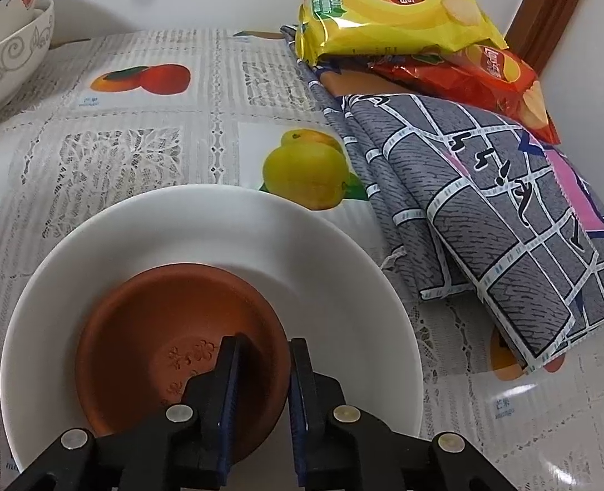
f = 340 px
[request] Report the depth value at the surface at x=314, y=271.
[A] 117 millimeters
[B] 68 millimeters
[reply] A
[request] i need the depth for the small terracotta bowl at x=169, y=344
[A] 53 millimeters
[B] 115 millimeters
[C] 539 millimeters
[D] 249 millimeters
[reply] B
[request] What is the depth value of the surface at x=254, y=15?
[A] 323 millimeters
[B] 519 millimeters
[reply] A
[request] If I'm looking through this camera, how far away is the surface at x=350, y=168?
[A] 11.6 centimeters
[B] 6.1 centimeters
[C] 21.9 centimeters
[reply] C
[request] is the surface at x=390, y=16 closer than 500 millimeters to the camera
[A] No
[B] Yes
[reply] B
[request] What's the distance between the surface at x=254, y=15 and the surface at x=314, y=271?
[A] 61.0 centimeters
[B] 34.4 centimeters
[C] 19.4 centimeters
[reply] B
